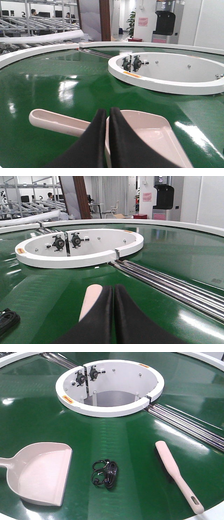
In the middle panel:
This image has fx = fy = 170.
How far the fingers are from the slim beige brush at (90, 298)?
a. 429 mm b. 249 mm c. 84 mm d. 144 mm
b
